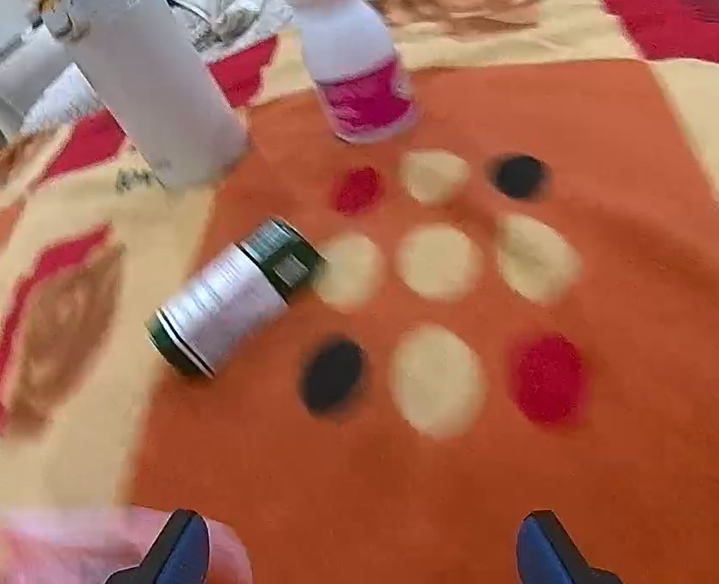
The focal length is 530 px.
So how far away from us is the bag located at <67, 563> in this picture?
around 15.1 cm
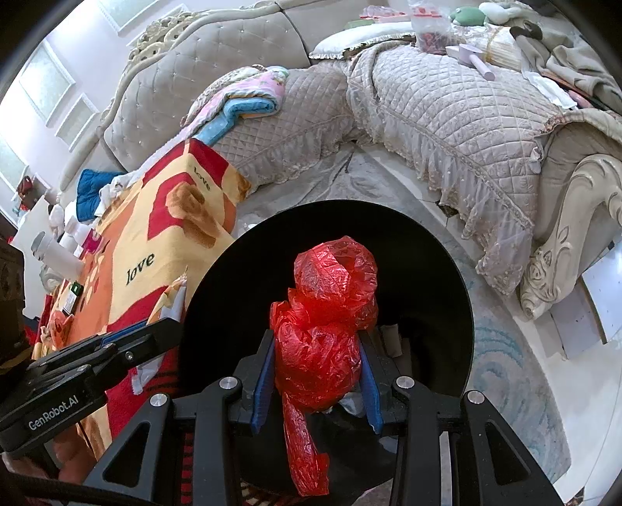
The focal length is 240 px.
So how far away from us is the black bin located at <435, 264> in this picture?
around 13.3 cm
